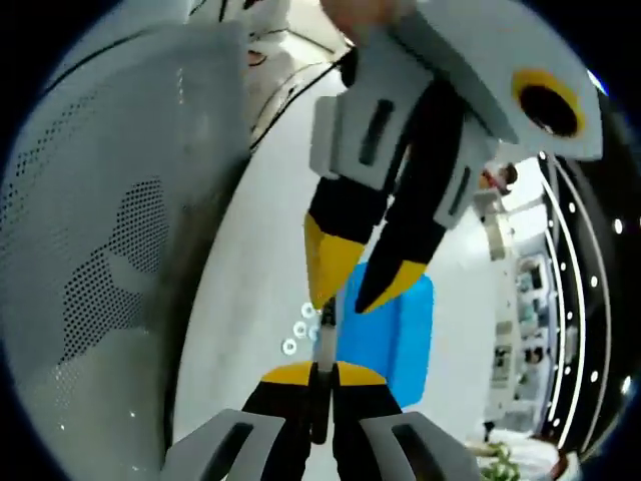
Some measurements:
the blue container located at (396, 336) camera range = 28 cm
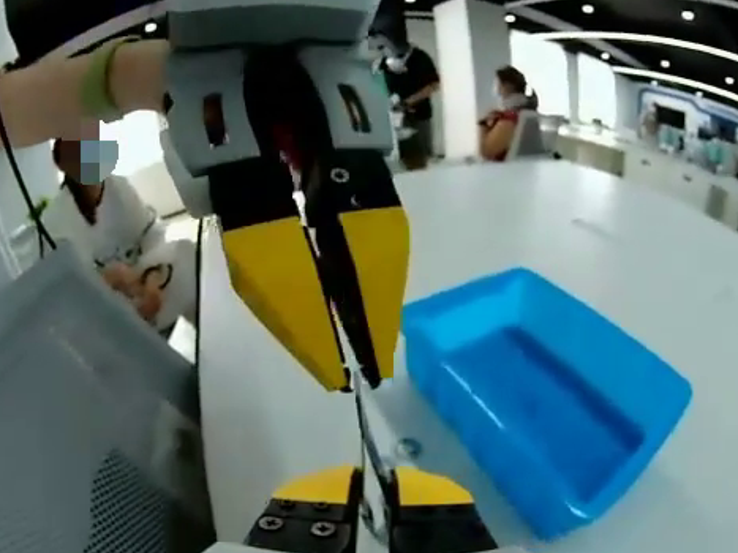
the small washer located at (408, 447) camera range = 18 cm
